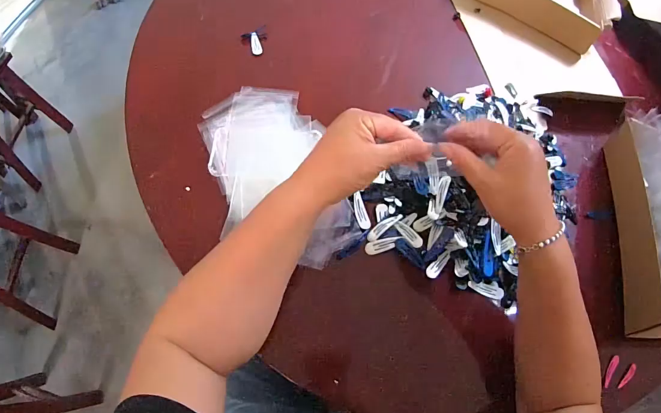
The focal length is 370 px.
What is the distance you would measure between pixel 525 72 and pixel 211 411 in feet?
2.144

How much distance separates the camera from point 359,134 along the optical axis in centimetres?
32.4

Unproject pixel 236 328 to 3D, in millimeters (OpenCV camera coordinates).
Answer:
(-82, 108, 307)

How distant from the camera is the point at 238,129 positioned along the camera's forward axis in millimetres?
449

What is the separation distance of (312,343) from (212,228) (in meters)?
0.176

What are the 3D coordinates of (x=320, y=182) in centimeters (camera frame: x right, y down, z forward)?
(-0.9, -2.1, 32.1)

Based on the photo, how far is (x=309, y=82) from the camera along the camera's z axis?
496 mm

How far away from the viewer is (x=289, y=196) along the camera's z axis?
1.040 ft

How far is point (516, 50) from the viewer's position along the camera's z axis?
0.566m

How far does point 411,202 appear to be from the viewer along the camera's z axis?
413 mm

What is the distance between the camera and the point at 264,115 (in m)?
0.463

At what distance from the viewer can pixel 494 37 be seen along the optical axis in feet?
1.887

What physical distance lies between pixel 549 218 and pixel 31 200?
1839 millimetres

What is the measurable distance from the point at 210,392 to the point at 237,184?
0.763 ft

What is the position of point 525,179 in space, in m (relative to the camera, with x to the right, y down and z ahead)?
(0.159, -0.019, 0.273)

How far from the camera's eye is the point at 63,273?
1.144 meters
